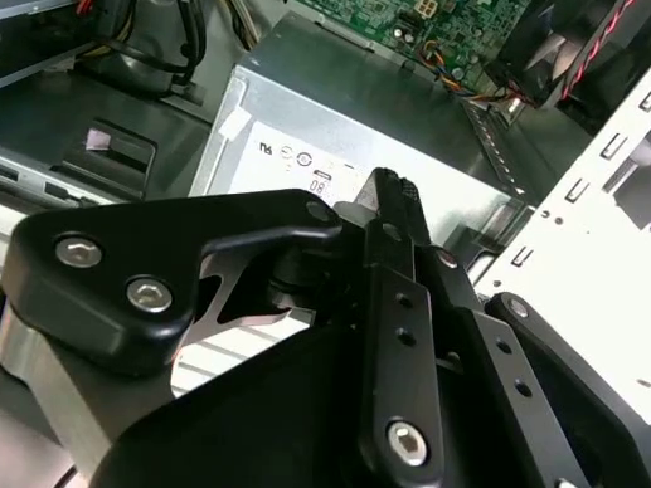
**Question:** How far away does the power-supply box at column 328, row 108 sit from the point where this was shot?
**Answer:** 20.4 cm.

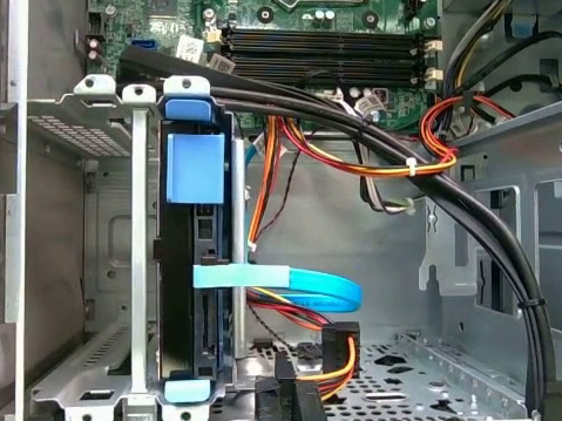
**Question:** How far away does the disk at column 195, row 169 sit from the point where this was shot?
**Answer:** 17.3 cm.

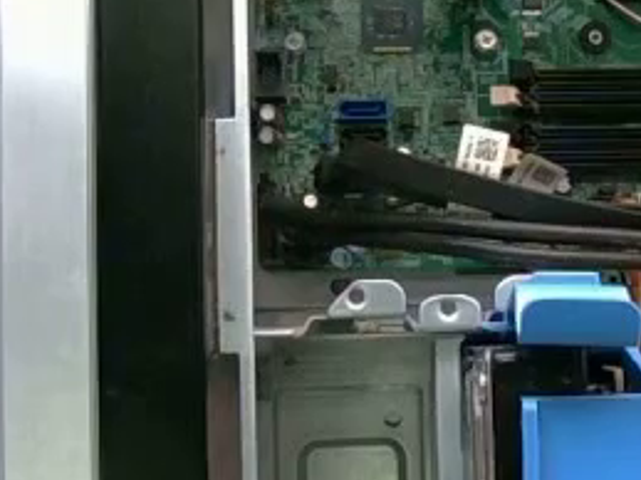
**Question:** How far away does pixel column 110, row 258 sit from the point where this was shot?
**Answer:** 18.4 cm.

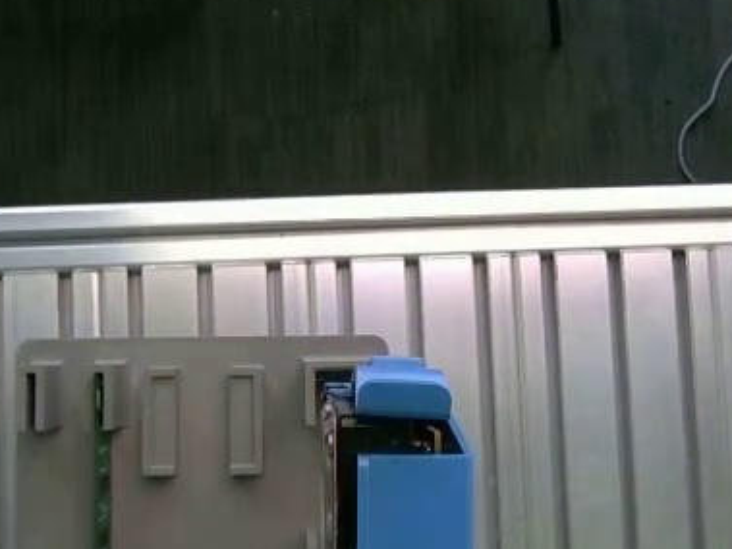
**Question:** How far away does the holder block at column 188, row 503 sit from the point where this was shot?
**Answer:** 41.0 cm.

